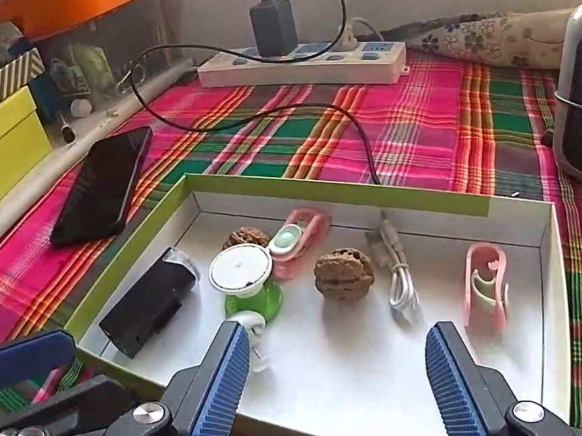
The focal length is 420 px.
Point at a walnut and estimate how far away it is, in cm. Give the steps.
Pixel: (342, 274)
Opposite edges: (315, 275), (373, 275)
Span in the image = 373 − 315 = 58 px
True span ≈ 3.0 cm
Distance = focal length × true span ÷ span in the image = 420 × 3.0 ÷ 58 = 21.7 cm
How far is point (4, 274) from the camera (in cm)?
28.3
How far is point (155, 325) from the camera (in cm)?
21.1
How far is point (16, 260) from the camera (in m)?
0.295
